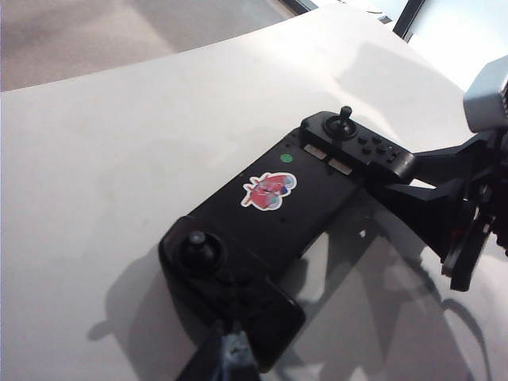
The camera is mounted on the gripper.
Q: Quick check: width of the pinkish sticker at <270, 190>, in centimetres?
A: Around 3.7 cm, I'd say.
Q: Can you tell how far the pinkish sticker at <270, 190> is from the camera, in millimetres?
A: I'd estimate 283 mm.
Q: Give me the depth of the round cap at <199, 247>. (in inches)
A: 8.8 in from the camera.
